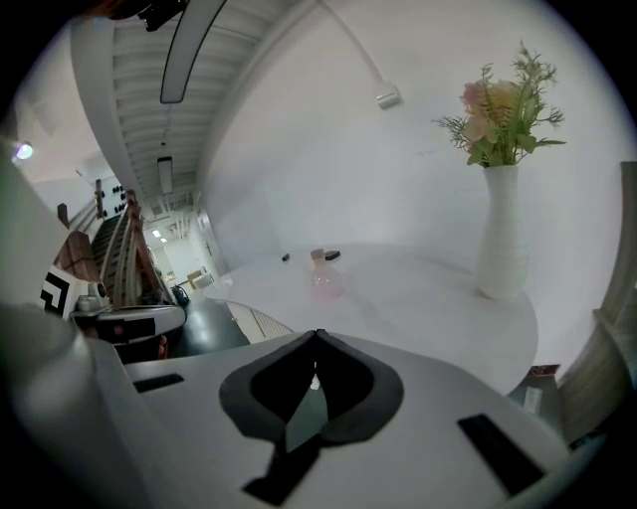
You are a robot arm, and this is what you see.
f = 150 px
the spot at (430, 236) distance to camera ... 0.488 m
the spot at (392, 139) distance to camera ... 0.445 m
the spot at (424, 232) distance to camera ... 0.499 m
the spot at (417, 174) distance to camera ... 0.443 m
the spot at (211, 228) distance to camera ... 2.349 m
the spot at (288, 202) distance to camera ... 0.917 m
